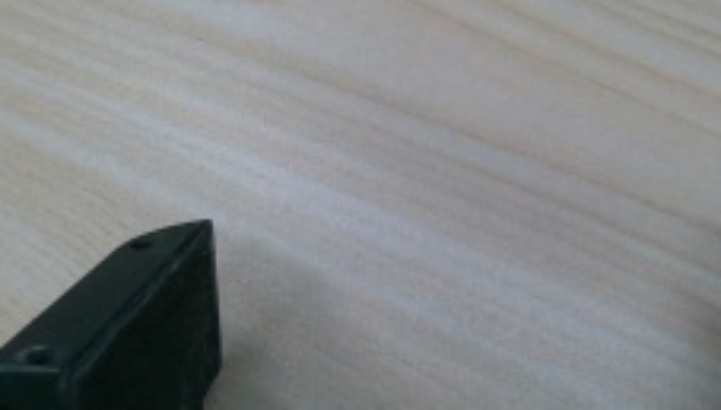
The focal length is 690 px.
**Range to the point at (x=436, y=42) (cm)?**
approx. 13.4 cm

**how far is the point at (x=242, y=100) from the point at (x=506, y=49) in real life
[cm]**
approx. 5.1 cm

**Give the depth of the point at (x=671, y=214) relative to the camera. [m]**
approx. 0.113 m

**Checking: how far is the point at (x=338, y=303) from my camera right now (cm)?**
approx. 11.0 cm

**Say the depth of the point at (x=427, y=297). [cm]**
approx. 10.9 cm

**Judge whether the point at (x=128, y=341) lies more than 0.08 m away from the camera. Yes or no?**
no

